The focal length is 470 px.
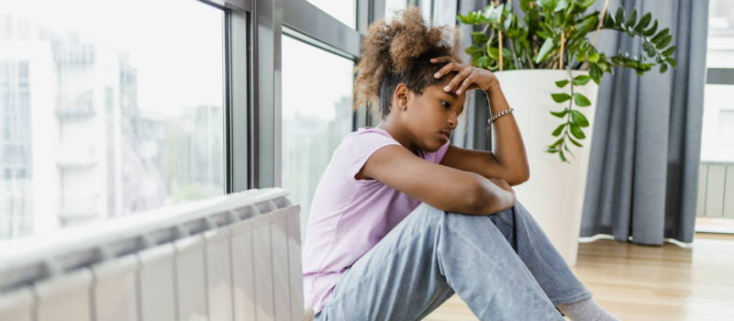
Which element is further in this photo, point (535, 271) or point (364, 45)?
point (364, 45)

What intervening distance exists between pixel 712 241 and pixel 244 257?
2641 mm

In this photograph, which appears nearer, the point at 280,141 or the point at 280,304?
the point at 280,304

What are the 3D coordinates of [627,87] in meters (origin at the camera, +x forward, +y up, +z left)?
(2.21, 0.35, -1.23)

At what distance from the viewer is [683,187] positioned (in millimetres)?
2262

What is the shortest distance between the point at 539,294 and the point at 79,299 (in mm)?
533

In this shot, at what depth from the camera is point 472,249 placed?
0.64 metres

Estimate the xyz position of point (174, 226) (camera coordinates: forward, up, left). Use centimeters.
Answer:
(42, -6, 17)

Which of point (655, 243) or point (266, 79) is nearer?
point (266, 79)

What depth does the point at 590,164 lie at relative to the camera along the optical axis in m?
2.25

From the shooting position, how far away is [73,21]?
64cm

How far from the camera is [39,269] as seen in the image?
31 cm

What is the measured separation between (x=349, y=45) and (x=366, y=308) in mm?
986

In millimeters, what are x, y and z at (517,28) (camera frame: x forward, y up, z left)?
(1670, 471, -540)

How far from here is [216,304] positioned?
44cm

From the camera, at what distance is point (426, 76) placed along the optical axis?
89cm

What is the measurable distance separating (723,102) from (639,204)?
84cm

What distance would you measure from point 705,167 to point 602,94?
892 millimetres

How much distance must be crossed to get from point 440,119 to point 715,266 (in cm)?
165

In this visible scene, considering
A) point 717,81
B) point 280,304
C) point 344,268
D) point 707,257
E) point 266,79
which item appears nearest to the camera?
point 280,304

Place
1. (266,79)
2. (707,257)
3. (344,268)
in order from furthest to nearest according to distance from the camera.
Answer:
(707,257) > (266,79) > (344,268)

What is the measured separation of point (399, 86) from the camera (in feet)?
2.99

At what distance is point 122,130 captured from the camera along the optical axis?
2.39 feet
